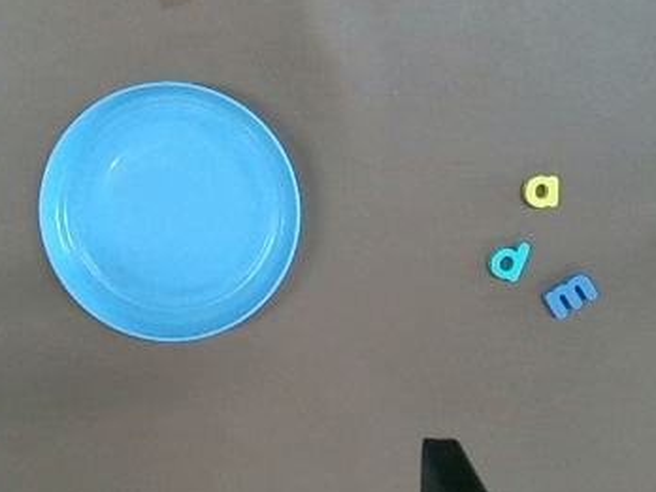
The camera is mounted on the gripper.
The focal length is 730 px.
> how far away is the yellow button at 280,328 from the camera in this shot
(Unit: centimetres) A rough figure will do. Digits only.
no yellow button in view
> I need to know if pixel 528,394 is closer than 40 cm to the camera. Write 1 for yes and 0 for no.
0
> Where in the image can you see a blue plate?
172,210
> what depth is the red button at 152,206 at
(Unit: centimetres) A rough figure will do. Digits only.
not in frame
